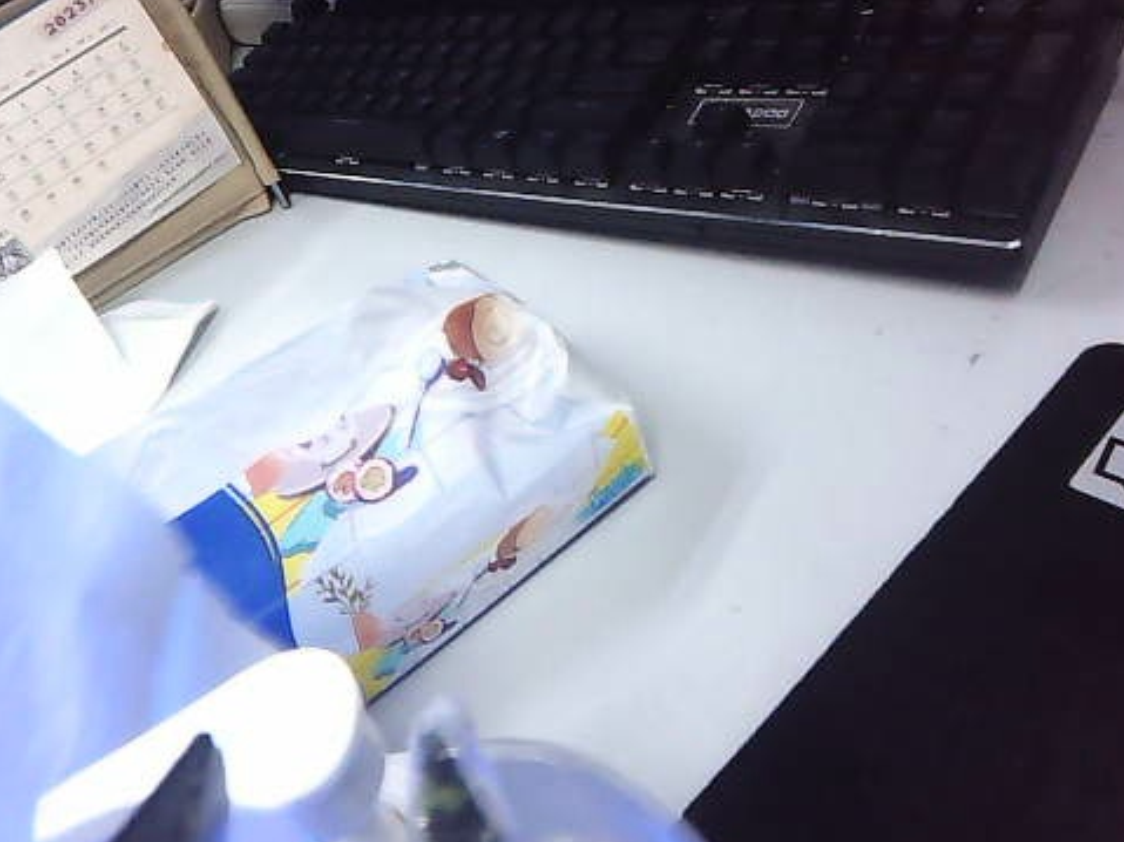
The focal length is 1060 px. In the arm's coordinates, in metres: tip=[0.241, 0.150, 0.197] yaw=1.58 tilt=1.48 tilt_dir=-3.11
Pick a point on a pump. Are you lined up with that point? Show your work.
Pump: at (278, 749)
Going straight down, the gripper lands: below the picture
Gap right in the picture ≈ -0.015 m
Gap up in the picture ≈ 0.015 m
Picture right, in the arm's axes = (cos(yaw), sin(yaw)) = (cos(1.58), sin(1.58)) = (-0.009, 1.000)
Picture up, in the arm's axes = (-sin(yaw), cos(yaw)) = (-1.000, -0.009)
Move = gap right × picture right + gap up × picture up = -0.015 × (-0.009, 1.000) + 0.015 × (-1.000, -0.009) = (-0.015, -0.015) m
Goal = tip + move = (0.241, 0.150) + (-0.015, -0.015) = (0.226, 0.135) m
Length of the move = √((-0.015)² + (-0.015)²) = 0.021 m
Lined up (within 0.02 m)? 0.021 ≥ 0.02, so no
